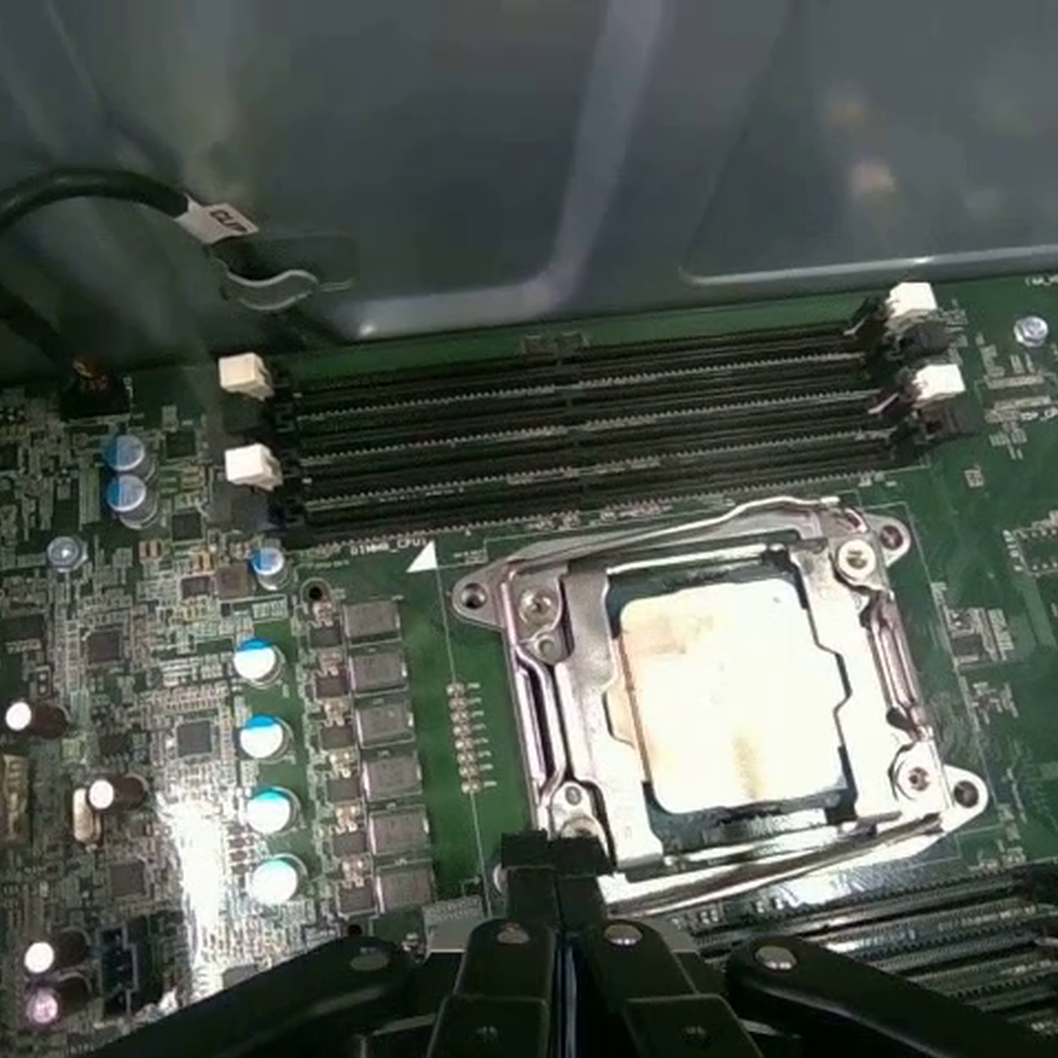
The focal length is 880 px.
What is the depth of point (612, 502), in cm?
19.3
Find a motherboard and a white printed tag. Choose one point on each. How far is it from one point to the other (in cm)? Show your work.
Motherboard: at (288, 683), depth ≈ 17.8 cm
White printed tag: at (219, 221), depth ≈ 15.8 cm
Gap across the image ≈ 8.7 cm
Depth gap = 17.8 − 15.8 = 2.0 cm
Distance = √(gap across the image² + depth gap²) = √(8.7² + 2.0²) = 8.9 cm
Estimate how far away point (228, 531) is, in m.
0.187
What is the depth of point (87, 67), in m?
0.126
